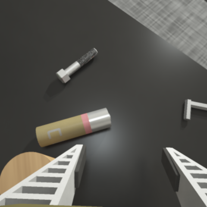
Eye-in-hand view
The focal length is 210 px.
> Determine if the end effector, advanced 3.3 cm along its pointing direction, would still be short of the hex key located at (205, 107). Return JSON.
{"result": true}
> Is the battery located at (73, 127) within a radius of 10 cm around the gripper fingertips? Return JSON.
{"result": true}
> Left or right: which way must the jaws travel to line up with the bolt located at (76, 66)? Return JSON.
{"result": "left"}
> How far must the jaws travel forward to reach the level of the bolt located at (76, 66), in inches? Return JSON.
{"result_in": 2.8}
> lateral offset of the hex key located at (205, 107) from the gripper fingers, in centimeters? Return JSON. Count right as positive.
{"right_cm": 8.3}
